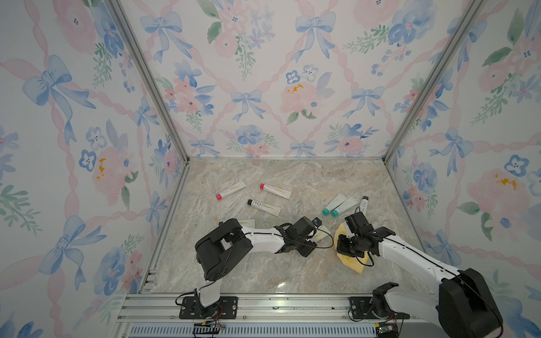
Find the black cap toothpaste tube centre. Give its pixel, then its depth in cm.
(273, 210), 102.0 cm
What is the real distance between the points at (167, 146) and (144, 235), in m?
0.457
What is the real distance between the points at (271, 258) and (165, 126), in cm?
81.6
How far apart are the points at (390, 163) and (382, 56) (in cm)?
61.4
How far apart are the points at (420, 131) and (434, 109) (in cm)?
10.8
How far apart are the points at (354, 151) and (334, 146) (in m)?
0.134
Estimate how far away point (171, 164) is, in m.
1.130
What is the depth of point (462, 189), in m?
0.769
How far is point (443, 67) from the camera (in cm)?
83.8
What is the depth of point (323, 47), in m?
0.825
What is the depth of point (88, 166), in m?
0.600
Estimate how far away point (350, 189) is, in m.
1.101
